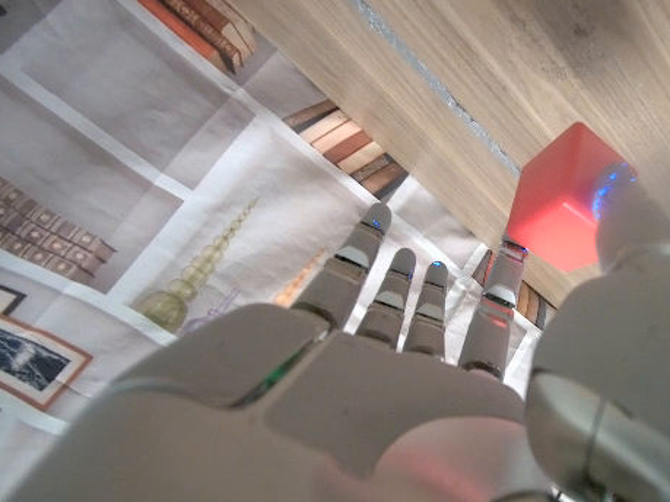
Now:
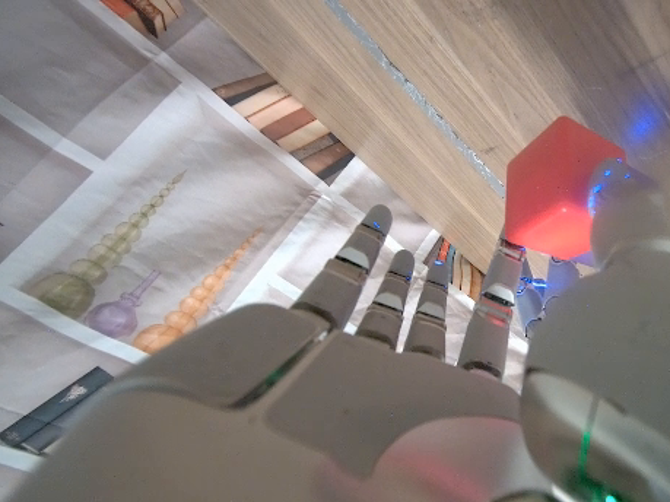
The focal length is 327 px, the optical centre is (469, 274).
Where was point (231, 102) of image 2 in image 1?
[298, 130]
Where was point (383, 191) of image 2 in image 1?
[434, 208]
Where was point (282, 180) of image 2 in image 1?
[343, 201]
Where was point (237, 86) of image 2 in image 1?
[303, 115]
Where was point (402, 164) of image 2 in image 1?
[457, 186]
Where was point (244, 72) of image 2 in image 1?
[309, 100]
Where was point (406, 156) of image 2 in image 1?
[462, 181]
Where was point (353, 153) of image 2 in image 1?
[407, 172]
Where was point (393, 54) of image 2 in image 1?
[461, 97]
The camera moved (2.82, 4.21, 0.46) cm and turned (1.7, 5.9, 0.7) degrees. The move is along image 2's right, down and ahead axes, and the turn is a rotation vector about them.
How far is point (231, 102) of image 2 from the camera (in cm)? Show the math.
Same point in image 1: (298, 130)
Lens distortion: small, but non-square pixels can throw off triangulation
Depth by eye: about 46.0 cm
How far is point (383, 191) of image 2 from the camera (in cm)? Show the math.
Same point in image 1: (434, 208)
Lens distortion: small, but non-square pixels can throw off triangulation
Depth by eye: about 56.5 cm
